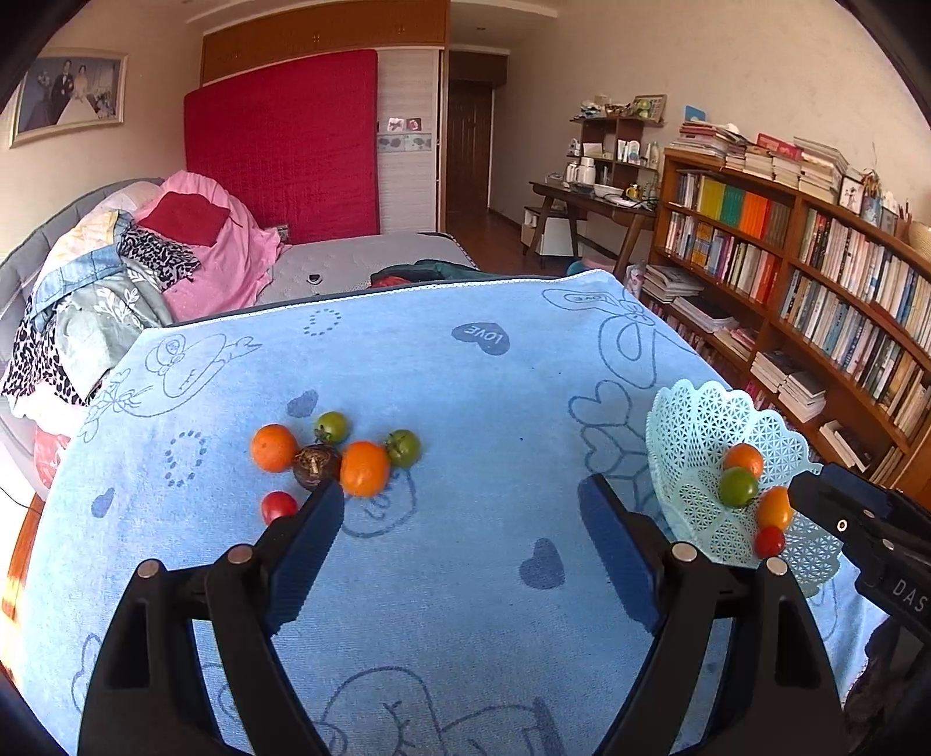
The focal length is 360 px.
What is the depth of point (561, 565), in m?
0.214
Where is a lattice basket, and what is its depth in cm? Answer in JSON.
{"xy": [693, 423], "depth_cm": 27.6}
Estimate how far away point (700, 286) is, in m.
1.536
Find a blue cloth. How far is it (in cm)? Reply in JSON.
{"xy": [464, 618], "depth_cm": 18.5}
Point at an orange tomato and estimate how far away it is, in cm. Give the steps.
Position in the image: (366, 466)
Opposite edges: (341, 466), (390, 472)
Apparent size = √((390 − 341)² + (472 − 466)²) = 49 px
Real size ≈ 3.5 cm
Depth = focal length × real size / apparent size = 360 × 3.5 / 49 = 25.7 cm
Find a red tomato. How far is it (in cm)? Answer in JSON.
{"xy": [276, 505], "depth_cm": 21.1}
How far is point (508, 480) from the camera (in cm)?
26.9
